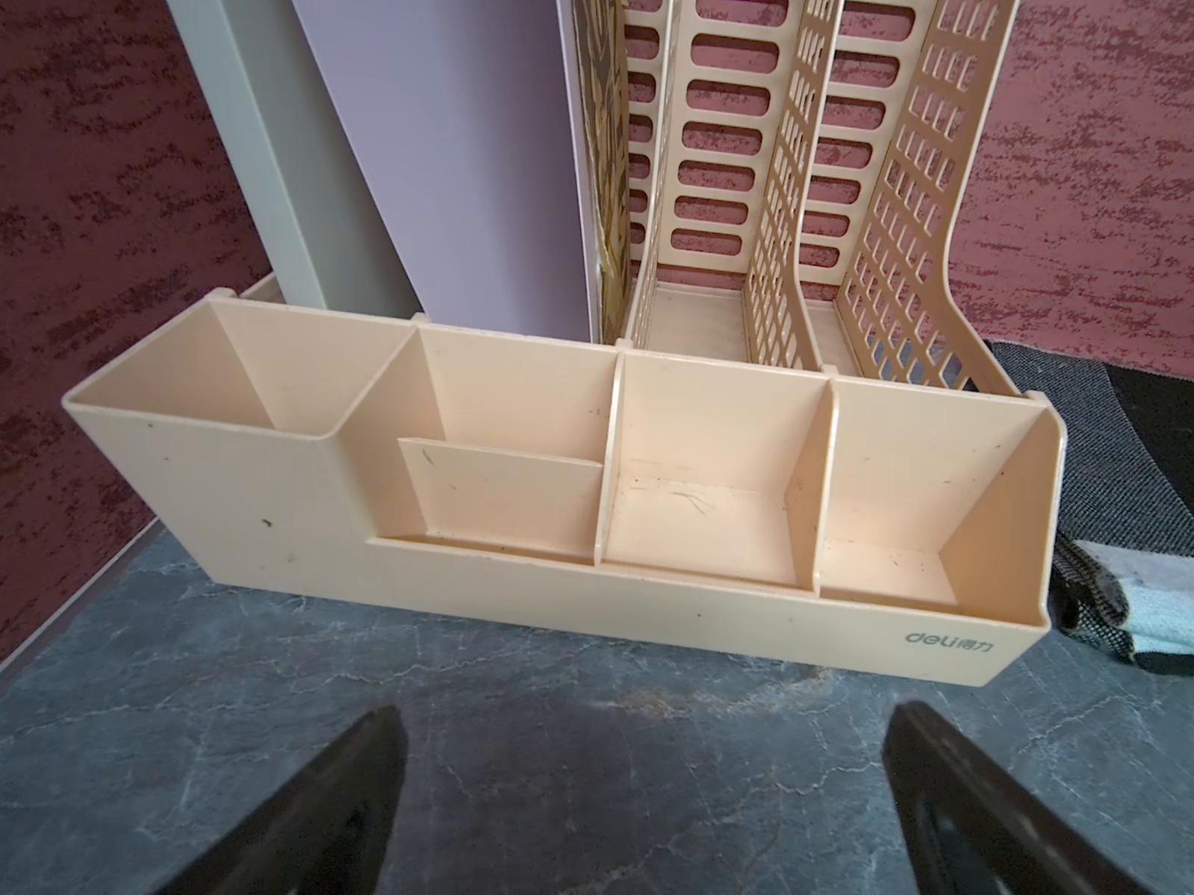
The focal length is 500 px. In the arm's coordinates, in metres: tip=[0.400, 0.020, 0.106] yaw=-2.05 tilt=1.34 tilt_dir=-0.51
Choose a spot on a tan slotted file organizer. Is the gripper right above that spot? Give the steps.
Tan slotted file organizer: at (556, 479)
Going straight down, the gripper lands at: (619, 866)
Error right in the picture ≈ -0.031 m
Error up in the picture ≈ 0.099 m
Picture right, in the arm's axes = (cos(yaw), sin(yaw)) = (cos(-2.05), sin(-2.05)) = (-0.461, -0.887)
Picture up, in the arm's axes = (-sin(yaw), cos(yaw)) = (0.887, -0.461)
Move = error right × picture right + error up × picture up = -0.031 × (-0.461, -0.887) + 0.099 × (0.887, -0.461) = (0.102, -0.018) m
New position = tip + move = (0.400, 0.020) + (0.102, -0.018) = (0.502, 0.002) m
Length of the move = √(0.102² + (-0.018)²) = 0.104 m
Lined up (within 0.02 m)? 0.104 ≥ 0.02, so no
